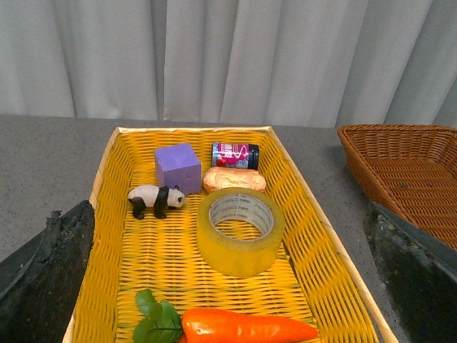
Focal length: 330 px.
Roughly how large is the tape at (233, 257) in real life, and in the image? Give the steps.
Real size ≈ 11.6 cm
Edge pixels: (240, 188), (240, 276)
Size in pixels = 276 − 188 = 88 px
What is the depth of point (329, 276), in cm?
35.2
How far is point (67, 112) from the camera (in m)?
0.716
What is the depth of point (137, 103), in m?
0.699
